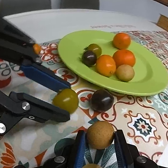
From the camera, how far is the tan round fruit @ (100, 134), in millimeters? 118 millimeters
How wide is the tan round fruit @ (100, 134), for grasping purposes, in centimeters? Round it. 3 centimeters
